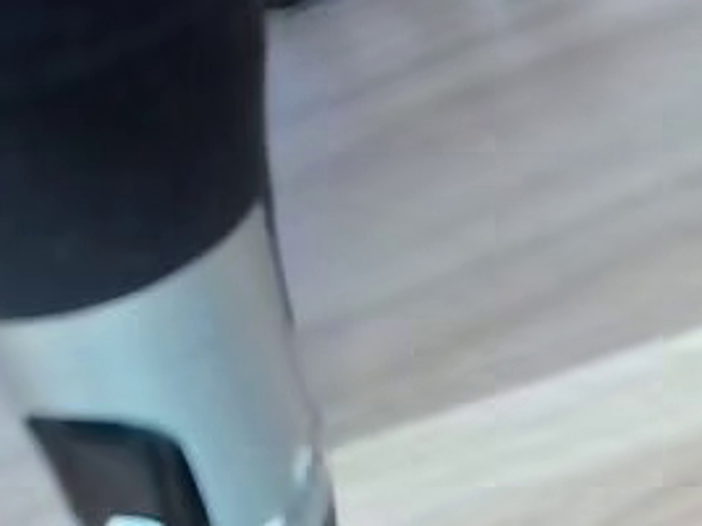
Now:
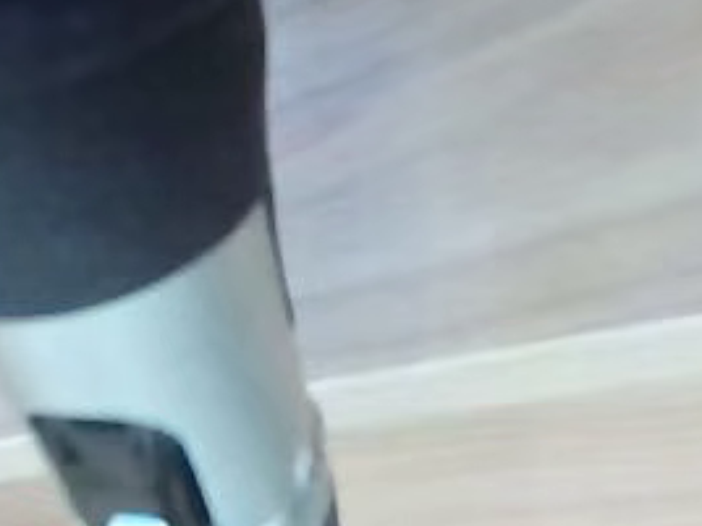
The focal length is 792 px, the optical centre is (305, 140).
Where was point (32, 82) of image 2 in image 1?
on the gripper
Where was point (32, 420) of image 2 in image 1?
on the gripper
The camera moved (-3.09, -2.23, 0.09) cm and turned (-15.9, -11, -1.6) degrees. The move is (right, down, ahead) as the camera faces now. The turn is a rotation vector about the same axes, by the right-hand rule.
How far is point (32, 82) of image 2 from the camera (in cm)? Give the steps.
In image 1: it moves with the camera, so can't triangulate
Depth by eye: about 4.8 cm
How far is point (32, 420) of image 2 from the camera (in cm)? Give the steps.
In image 1: it moves with the camera, so can't triangulate
Depth by eye: about 6.8 cm
